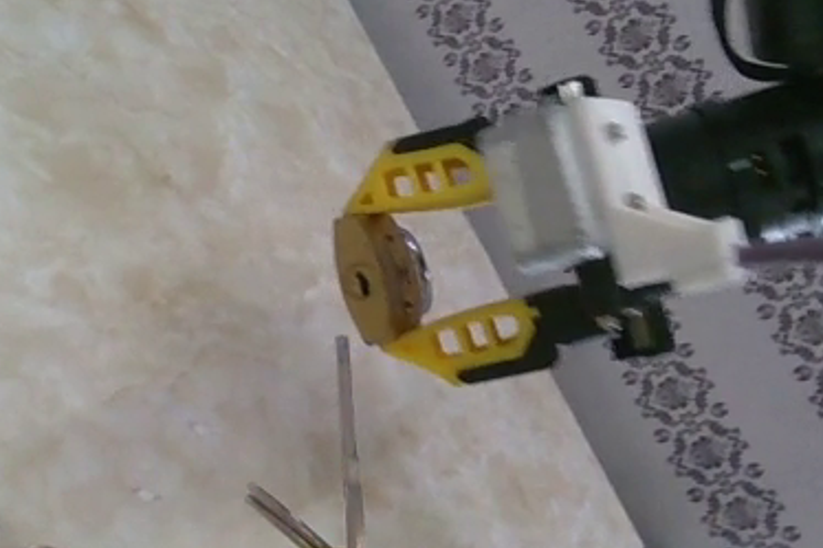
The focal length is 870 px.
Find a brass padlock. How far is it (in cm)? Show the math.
Pixel: (383, 276)
Edge pixels: (368, 215), (398, 337)
Size in the image = sqrt((398 - 368)^2 + (337 - 215)^2) = 126 px
Actual size: about 4.6 cm
Depth = focal length * actual size / size in the image = 870 * 4.6 / 126 = 31.8 cm
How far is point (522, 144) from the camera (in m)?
0.233
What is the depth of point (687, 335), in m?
0.777
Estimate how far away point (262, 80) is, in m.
0.641
